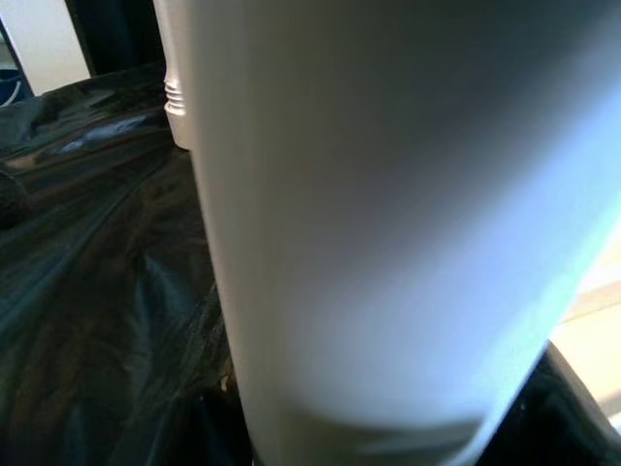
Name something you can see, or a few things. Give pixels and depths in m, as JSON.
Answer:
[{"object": "leg", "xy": [369, 195], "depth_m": 0.042}]

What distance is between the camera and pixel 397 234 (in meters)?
0.045

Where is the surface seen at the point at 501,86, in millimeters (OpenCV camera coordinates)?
(18, -13, 37)

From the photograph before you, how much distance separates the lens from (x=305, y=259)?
0.048 m

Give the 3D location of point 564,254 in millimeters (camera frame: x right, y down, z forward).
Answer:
(32, 3, 49)

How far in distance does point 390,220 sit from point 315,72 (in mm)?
18

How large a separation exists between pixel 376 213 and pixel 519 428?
4.5cm

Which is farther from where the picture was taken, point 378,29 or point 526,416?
point 526,416

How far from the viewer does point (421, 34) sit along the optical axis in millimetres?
35

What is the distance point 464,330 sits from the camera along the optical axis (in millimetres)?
53

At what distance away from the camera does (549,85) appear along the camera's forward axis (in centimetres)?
3.7

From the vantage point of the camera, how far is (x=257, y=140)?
43 millimetres

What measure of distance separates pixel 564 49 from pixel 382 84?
0.016 metres

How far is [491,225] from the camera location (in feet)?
0.146

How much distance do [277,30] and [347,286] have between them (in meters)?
0.030

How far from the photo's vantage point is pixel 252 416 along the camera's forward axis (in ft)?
0.209

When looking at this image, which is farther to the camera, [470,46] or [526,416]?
[526,416]
